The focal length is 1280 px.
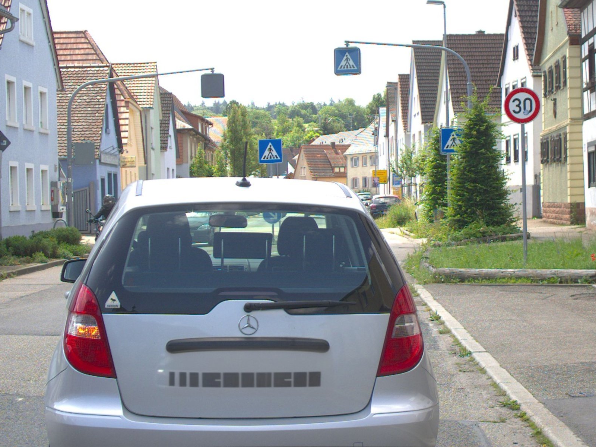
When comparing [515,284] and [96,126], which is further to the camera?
[96,126]

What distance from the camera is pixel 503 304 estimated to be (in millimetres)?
16963

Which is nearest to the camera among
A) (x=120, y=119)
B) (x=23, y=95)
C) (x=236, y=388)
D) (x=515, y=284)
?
(x=236, y=388)

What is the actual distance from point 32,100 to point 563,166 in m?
20.4

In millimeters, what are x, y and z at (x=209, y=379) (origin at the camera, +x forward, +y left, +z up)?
(5312, 369, -645)

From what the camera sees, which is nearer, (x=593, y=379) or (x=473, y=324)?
(x=593, y=379)

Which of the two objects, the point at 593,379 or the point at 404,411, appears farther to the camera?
the point at 593,379

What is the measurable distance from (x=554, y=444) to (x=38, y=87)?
34380 mm

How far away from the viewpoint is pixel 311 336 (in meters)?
5.42

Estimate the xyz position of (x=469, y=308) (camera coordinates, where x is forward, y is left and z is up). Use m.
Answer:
(16.69, -2.24, -1.10)

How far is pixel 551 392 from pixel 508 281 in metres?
10.5

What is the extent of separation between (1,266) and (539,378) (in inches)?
732

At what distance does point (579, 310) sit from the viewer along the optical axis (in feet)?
51.8

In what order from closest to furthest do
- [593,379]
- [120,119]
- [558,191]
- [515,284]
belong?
[593,379]
[515,284]
[558,191]
[120,119]

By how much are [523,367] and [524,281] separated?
28.9ft

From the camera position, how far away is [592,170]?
4333cm

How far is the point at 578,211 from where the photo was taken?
145 feet

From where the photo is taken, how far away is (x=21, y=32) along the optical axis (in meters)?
38.0

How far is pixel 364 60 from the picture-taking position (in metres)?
39.4

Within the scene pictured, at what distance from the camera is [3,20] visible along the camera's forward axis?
35.6m

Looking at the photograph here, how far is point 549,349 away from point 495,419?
3.41m

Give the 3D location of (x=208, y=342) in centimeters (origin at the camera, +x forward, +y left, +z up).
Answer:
(535, 37, -50)

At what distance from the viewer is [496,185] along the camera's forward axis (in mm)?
35821
